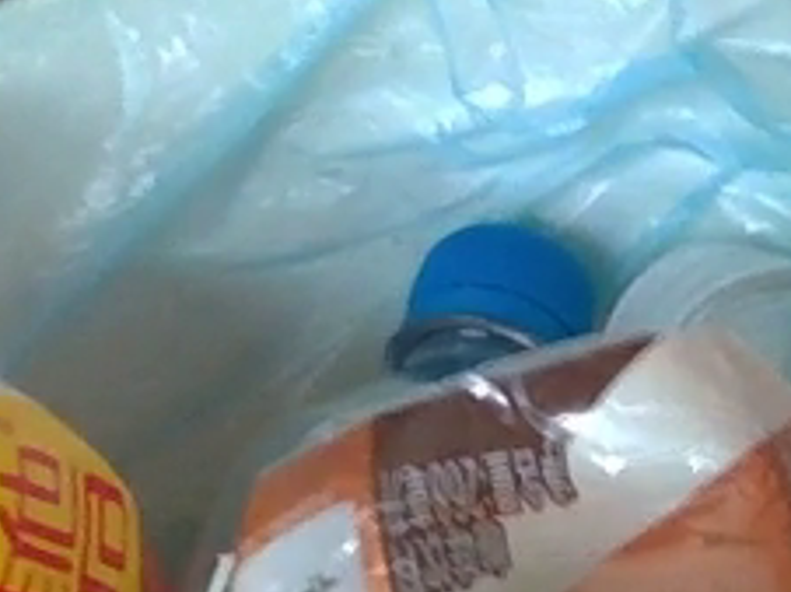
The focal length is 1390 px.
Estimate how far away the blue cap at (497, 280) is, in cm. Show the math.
Actual size ≈ 2.8 cm
Endpoints: (418, 274), (592, 289)
Apparent size = √((592 − 418)² + (289 − 274)²) = 175 px
Depth = focal length × actual size / apparent size = 1390 × 2.8 / 175 = 22.2 cm
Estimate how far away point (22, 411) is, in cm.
16.1
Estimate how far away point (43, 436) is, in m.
0.161
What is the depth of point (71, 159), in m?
0.186
